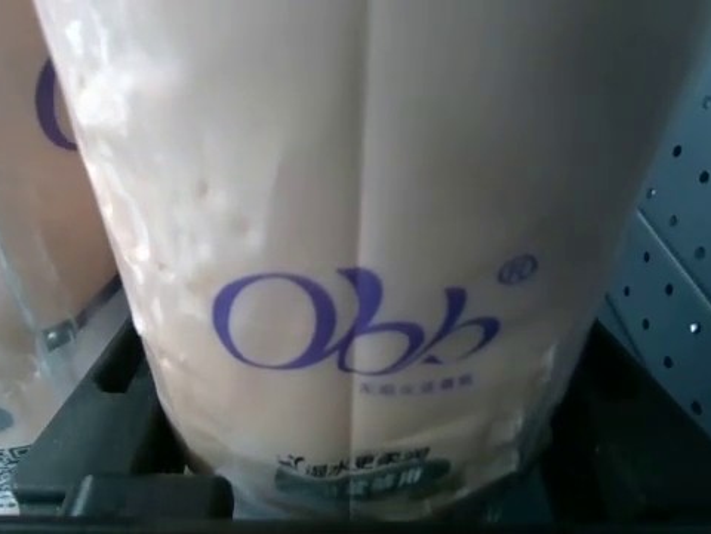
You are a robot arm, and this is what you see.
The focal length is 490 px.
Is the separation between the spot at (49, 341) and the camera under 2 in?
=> no
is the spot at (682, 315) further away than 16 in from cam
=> no
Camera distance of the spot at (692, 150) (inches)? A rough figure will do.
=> 10
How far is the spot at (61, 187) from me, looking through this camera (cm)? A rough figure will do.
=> 8
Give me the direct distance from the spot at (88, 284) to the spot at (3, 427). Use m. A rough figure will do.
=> 0.05
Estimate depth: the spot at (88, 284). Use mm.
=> 98
